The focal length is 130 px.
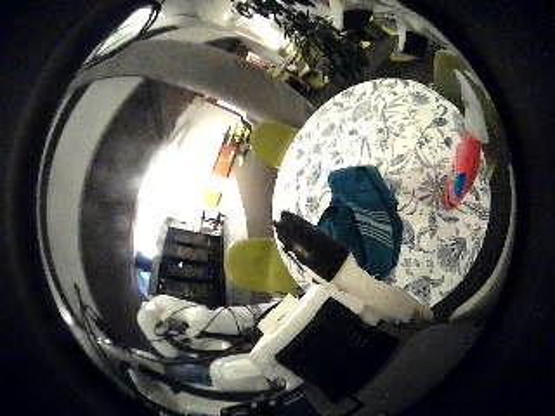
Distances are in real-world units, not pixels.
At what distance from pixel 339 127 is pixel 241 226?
121.19 inches

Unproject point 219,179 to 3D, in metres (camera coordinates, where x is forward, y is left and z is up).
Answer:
(5.145, 2.368, 1.053)

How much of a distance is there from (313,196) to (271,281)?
941 mm

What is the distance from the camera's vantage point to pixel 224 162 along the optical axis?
5127 millimetres

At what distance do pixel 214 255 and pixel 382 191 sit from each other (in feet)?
13.66

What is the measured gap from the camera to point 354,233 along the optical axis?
0.28 m

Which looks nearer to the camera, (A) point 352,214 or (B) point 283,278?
(A) point 352,214

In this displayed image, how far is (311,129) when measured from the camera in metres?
0.65

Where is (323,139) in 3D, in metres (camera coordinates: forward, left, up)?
(0.557, -0.216, 0.304)

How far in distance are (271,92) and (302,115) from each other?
510mm

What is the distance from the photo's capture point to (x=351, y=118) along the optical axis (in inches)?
17.46

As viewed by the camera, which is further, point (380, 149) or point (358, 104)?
point (358, 104)

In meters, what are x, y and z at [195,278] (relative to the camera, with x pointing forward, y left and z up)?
(3.065, 2.317, -2.081)

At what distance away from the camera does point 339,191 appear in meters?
0.37

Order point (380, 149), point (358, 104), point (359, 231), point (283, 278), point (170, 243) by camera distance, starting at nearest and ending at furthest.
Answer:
point (359, 231) < point (380, 149) < point (358, 104) < point (283, 278) < point (170, 243)

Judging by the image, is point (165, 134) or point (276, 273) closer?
point (276, 273)

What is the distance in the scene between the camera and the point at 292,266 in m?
0.52

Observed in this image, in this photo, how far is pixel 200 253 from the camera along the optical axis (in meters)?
3.30

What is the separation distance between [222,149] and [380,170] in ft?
18.69

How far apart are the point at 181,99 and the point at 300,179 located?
2926mm

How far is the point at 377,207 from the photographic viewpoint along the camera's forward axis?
10.37 inches

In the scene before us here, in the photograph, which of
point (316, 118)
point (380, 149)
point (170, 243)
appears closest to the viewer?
point (380, 149)

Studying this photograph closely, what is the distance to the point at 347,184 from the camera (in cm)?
34.4
